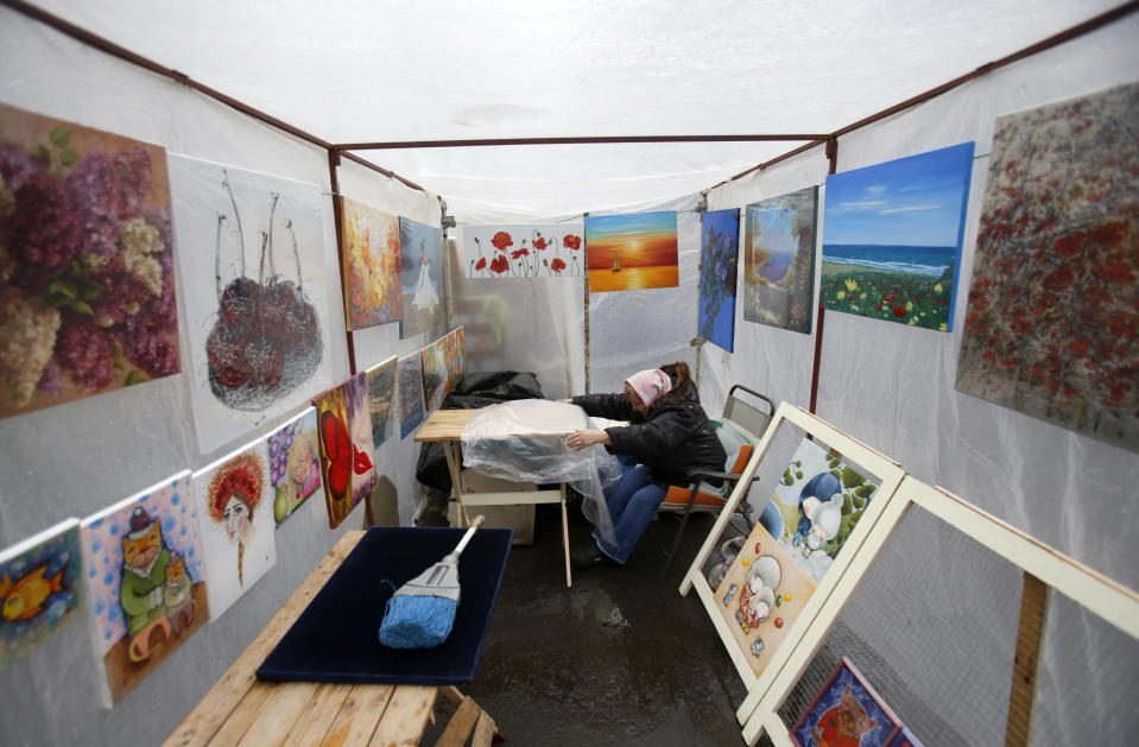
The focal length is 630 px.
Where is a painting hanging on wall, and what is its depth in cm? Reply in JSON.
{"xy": [248, 293], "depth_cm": 176.4}
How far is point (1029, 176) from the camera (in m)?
1.617
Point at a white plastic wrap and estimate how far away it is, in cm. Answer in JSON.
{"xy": [540, 451], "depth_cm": 293.6}
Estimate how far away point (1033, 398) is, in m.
1.628
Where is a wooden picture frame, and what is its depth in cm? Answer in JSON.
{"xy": [834, 576], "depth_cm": 194.4}
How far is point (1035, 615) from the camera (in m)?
1.459
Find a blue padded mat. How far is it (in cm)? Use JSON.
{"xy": [364, 605], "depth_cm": 176.0}
